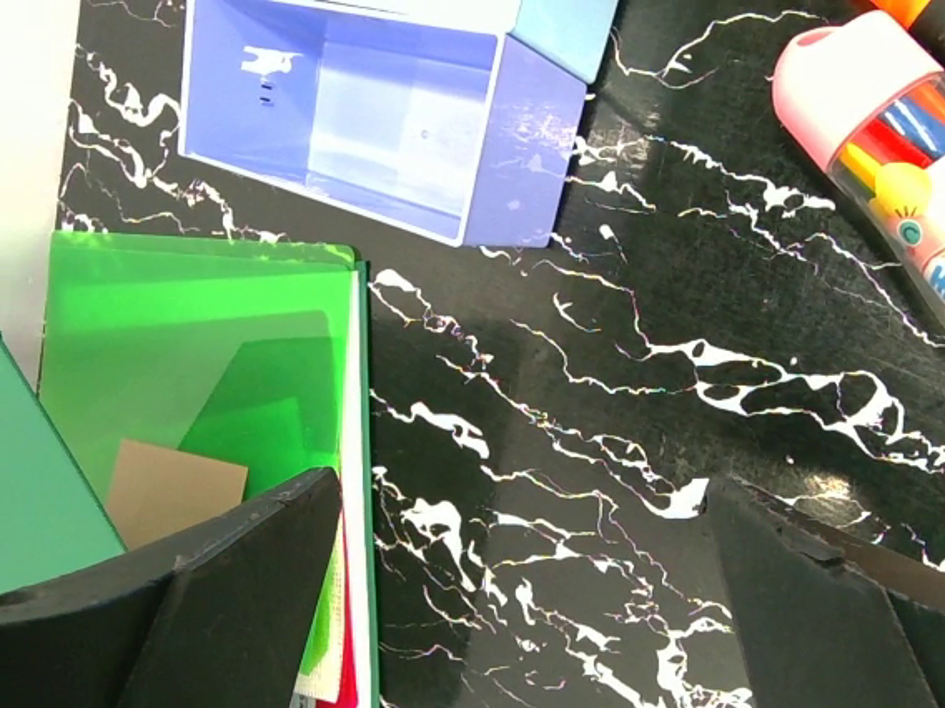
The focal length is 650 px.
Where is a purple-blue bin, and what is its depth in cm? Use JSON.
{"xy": [431, 132], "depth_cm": 31.6}
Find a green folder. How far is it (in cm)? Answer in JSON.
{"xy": [54, 532], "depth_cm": 22.3}
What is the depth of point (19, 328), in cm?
51.4
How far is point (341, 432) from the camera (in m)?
0.368
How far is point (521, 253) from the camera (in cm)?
30.6
